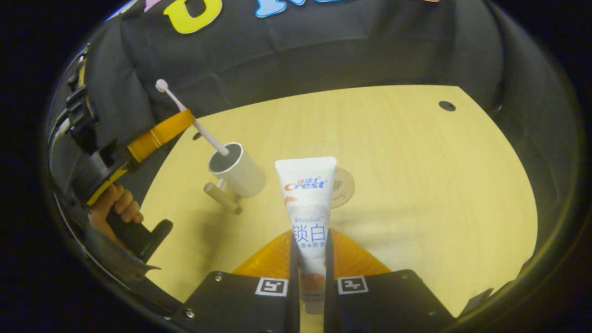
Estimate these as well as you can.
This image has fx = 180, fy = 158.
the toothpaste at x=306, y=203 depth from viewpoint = 11.5cm
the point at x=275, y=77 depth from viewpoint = 59.5cm
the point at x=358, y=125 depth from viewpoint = 42.0cm
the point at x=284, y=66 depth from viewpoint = 55.0cm
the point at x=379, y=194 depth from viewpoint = 28.6cm
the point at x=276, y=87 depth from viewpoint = 63.2cm
